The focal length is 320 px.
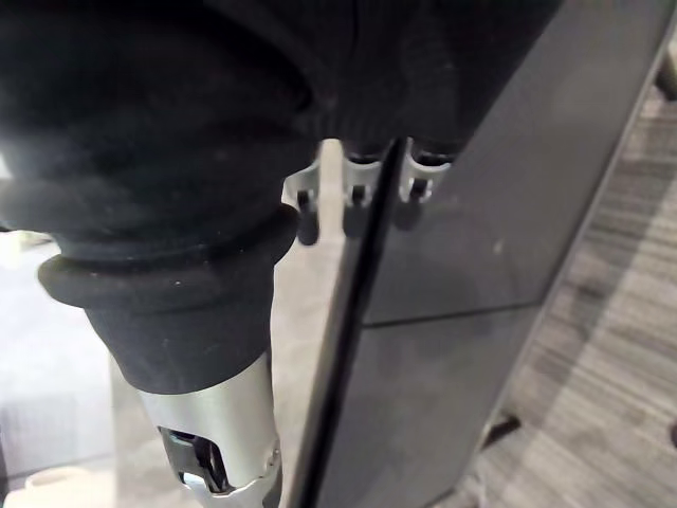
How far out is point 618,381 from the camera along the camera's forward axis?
0.538 meters

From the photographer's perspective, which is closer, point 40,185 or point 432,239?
point 40,185

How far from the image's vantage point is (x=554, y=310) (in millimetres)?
617

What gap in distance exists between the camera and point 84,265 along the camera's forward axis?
0.086 meters

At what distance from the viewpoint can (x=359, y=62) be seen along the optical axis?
0.075 meters

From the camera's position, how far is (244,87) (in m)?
0.066

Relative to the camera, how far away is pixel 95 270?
86 millimetres

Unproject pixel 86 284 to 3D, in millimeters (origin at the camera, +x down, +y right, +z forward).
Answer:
(5, -66, 86)

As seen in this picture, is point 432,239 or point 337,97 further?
point 432,239

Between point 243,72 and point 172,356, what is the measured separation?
0.087 m

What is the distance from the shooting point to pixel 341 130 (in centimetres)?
9.5

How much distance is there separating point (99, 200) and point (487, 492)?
3.236 feet

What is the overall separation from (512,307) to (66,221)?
1.627 feet

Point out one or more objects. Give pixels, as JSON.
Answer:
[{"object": "dark cabinet", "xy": [509, 211]}]

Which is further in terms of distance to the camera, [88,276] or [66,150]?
[88,276]

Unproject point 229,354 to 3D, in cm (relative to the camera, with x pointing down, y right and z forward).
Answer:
(3.1, -3.6, 11.2)

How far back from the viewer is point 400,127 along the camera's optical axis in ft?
0.325

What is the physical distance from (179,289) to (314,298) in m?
0.168
